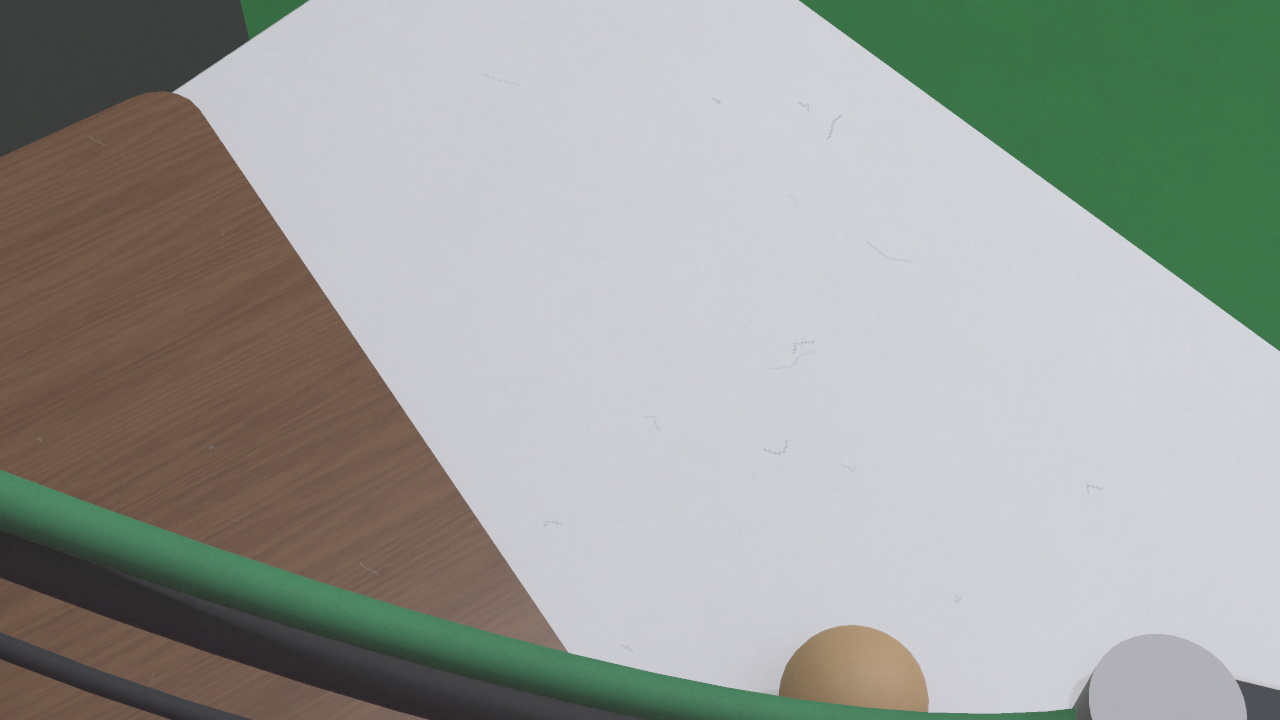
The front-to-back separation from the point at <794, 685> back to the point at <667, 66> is 15.1 centimeters.
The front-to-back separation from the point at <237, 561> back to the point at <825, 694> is 19.5 centimeters.
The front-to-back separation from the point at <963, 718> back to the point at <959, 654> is 20.0 centimeters.
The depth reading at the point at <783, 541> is 54.9 centimeters.
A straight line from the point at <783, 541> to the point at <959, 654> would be 6.0 centimeters long.
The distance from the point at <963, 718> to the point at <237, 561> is 13.0 centimeters.
